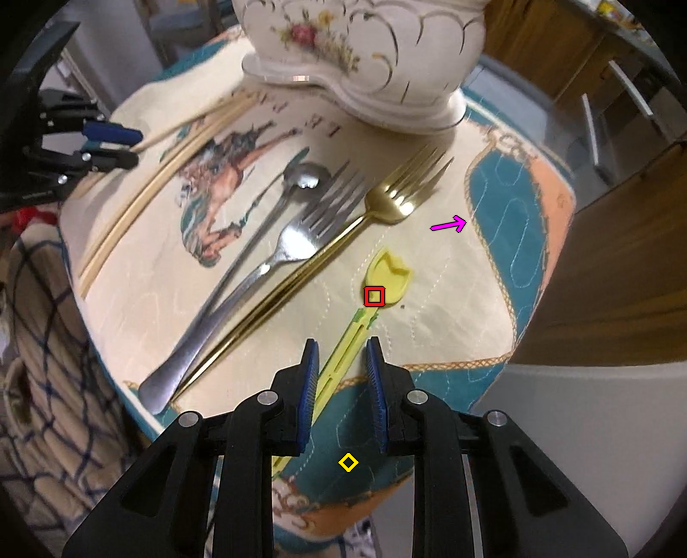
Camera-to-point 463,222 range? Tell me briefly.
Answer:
Point 463,222 appears at a camera distance of 14.7 cm.
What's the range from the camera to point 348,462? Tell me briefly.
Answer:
From where the picture was taken, point 348,462 is about 11.5 cm away.
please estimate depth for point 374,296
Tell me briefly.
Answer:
In this image, the depth of point 374,296 is roughly 13.0 cm.
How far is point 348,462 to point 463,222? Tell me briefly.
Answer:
The segment joining point 348,462 and point 463,222 has a length of 15.1 cm.
